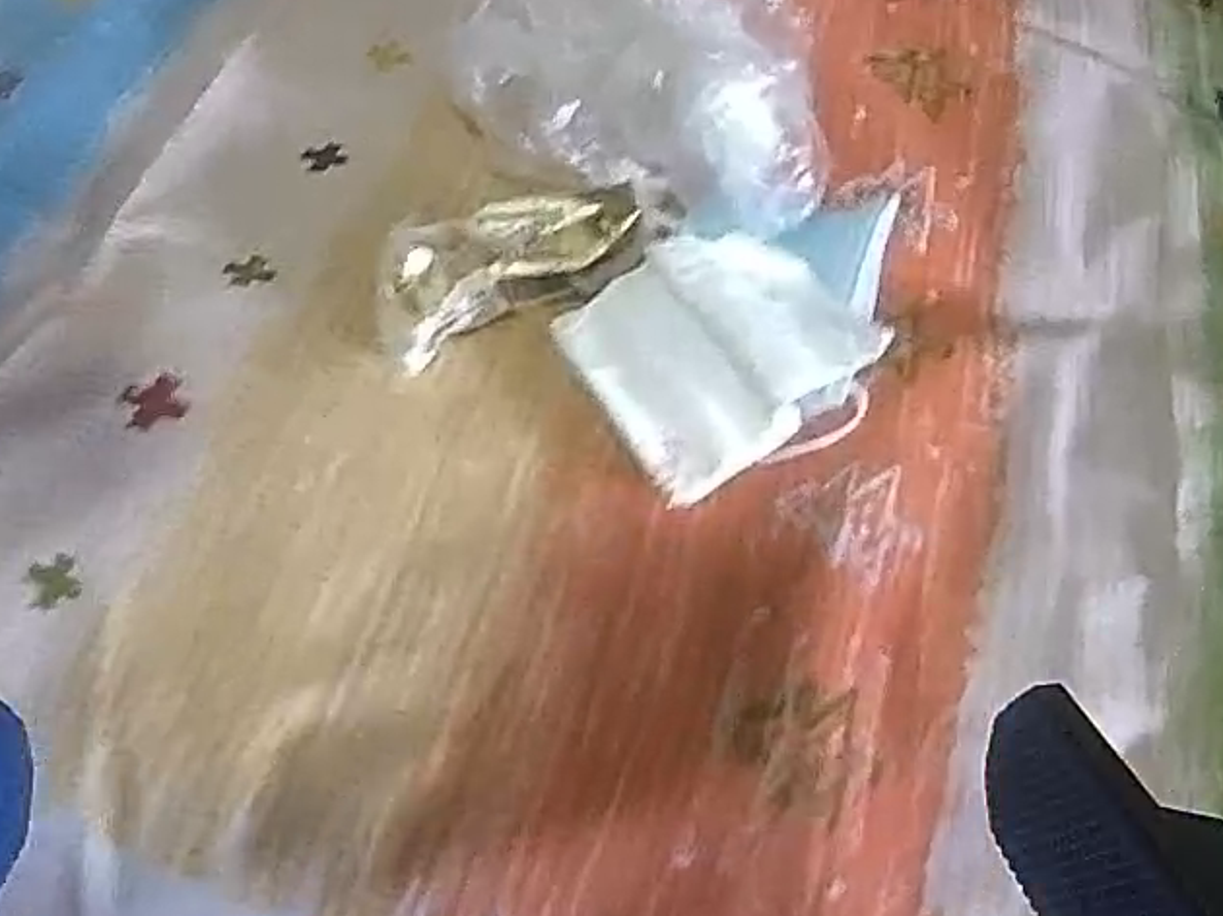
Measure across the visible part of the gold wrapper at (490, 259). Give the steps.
Actual size ≈ 7.9 cm
Endpoints: (381, 312), (628, 194)
Size in pixels = √((628 - 381)² + (312 - 194)²) = 274 px
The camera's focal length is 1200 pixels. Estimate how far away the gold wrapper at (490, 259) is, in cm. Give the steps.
Distance = focal length · actual size / size in pixels = 1200 · 7.9 / 274 = 34.6 cm
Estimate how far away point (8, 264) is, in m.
0.37
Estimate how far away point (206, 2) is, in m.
0.45
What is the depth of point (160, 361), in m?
0.34
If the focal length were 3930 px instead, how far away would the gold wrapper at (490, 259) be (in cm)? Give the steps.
Distance = focal length · actual size / size in pixels = 3930 · 7.9 / 274 = 113.3 cm
